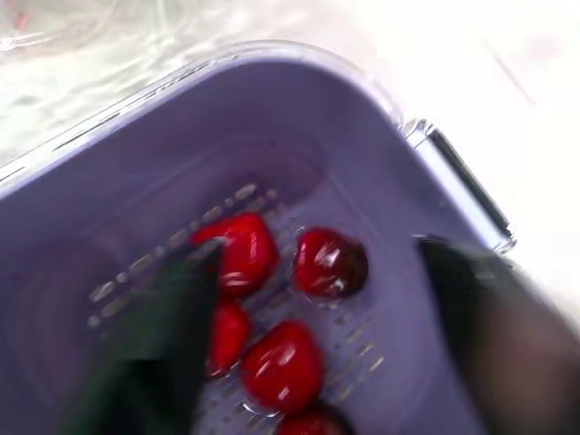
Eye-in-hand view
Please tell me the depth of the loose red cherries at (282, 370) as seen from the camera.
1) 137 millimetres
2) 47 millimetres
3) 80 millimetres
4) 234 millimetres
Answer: 1
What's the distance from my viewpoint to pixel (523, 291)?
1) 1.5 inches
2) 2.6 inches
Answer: 2
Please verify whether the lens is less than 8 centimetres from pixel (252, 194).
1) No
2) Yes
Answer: 1
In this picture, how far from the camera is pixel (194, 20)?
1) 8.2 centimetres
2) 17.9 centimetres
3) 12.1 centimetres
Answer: 2
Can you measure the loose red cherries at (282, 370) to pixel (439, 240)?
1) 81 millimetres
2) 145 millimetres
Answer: 1
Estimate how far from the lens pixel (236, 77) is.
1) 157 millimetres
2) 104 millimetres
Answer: 2
